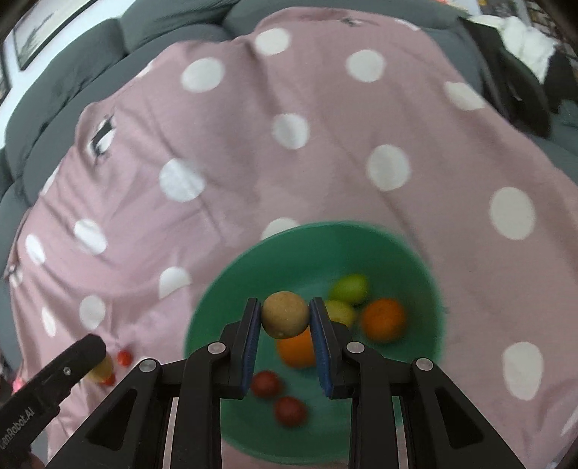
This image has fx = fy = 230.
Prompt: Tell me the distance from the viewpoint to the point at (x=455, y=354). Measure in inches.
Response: 6.1 in

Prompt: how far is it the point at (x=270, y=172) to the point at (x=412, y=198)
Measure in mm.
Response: 223 mm

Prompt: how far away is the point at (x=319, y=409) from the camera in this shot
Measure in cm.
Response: 15.5 cm

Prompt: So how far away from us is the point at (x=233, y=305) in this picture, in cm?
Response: 22.6 cm

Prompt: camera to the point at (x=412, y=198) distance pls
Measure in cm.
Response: 27.9 cm

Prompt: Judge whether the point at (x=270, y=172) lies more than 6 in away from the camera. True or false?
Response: true

